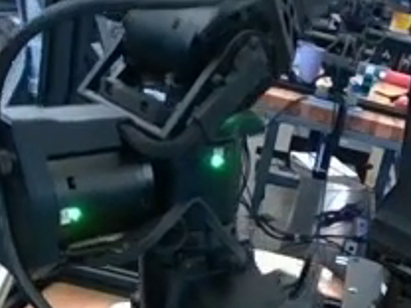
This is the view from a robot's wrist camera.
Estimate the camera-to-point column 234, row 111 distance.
33.6 centimetres
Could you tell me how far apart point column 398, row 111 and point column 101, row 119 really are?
173.0 centimetres
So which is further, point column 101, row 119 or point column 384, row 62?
point column 384, row 62
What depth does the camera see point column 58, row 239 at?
31.3 centimetres
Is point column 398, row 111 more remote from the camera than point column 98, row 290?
yep
